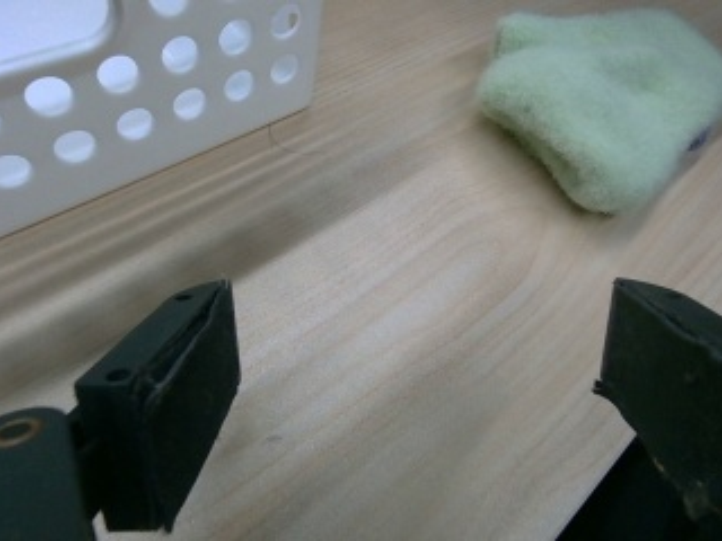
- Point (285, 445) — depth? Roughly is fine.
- 11 cm
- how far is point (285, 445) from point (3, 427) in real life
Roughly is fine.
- 6 cm
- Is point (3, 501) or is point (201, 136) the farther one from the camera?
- point (201, 136)
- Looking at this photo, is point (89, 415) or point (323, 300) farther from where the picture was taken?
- point (323, 300)
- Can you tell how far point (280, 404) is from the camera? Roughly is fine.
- 12 cm
